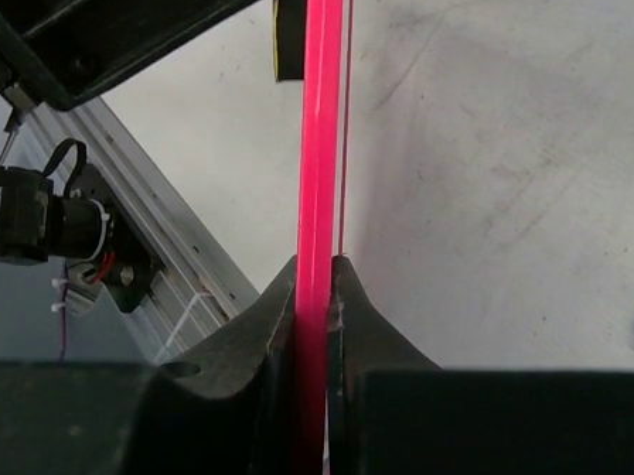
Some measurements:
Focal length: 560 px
How much farther pixel 60,318 is than pixel 503,232 from the camera: 31.3 cm.
The distance of pixel 176,143 from pixel 430,238 is about 30.0 cm.
As far as I can tell, pixel 535,362 is 31.4 cm from the camera.
In camera coordinates, pixel 246,239 has a depth of 47.4 cm.
Measured point to point, pixel 60,318 and pixel 503,232 are 52.2 cm apart.
The range from the camera to pixel 176,143 is 55.3 cm.
Seen from the camera, pixel 430,238 lies at a depth of 36.6 cm.
From the lens, pixel 487,366 is about 33.2 cm away.
